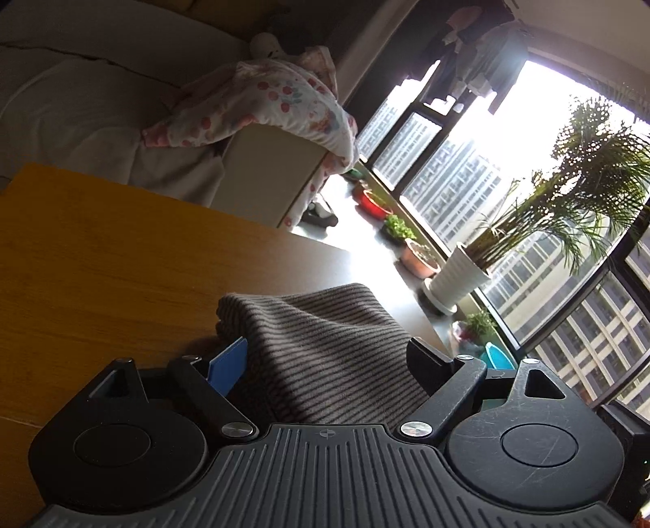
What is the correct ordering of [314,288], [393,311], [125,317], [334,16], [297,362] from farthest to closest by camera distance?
[334,16] > [393,311] > [314,288] > [125,317] > [297,362]

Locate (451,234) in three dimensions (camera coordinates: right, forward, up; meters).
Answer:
(1.116, 2.531, 0.306)

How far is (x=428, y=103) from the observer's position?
8.760 feet

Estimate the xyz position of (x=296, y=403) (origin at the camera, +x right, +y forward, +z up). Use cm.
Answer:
(-1.4, 13.3, -6.3)

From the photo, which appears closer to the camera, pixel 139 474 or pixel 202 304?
pixel 139 474

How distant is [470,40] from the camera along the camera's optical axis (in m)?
1.458

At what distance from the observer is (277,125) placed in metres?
0.587

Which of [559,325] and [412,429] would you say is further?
[559,325]

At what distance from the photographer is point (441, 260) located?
2.406m

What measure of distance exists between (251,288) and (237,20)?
1257 millimetres

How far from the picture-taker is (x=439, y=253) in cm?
250.4

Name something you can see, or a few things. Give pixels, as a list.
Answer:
- window (528, 134)

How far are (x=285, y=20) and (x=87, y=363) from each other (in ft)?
4.323

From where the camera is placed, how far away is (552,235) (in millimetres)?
1672

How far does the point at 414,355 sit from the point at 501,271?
2.282 metres

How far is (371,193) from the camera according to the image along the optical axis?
2981 mm

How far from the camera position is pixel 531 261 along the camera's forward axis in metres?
1.836

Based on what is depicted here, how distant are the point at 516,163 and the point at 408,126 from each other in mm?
1522
